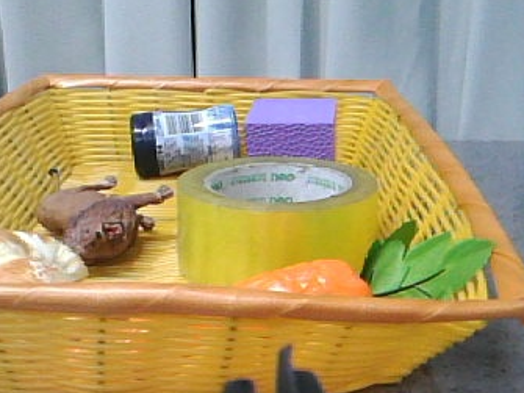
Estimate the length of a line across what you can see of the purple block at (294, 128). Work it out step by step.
Real span ~ 5.9 cm
Edges: (246, 128), (335, 128)
Span in pixels = 335 - 246 = 89 px
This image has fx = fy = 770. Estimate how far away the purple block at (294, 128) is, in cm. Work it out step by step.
Distance from the camera = focal length * real span / span in pixels = 770 * 5.9 / 89 = 51.0 cm
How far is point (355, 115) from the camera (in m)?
0.612
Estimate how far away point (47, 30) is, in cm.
76.1
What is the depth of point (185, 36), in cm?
75.0
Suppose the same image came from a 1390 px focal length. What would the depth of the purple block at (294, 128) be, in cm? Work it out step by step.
Distance from the camera = focal length * real span / span in pixels = 1390 * 5.9 / 89 = 92.1 cm
